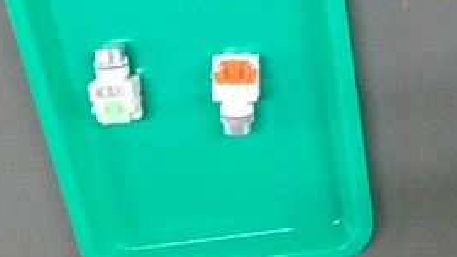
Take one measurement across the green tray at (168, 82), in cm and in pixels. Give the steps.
Actual span ≈ 26.1 cm
Edge pixels: (38, 107), (349, 48)
Span in the image = sqrt((349 - 38)^2 + (107 - 48)^2) = 317 px
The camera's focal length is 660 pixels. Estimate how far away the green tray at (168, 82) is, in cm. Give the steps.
Distance from the camera = focal length * actual span / span in the image = 660 * 26.1 / 317 = 54.3 cm
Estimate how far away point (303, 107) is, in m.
0.559
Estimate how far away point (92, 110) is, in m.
0.575
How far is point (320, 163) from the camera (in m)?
0.575
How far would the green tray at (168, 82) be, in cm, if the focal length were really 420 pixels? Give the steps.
Distance from the camera = focal length * actual span / span in the image = 420 * 26.1 / 317 = 34.6 cm
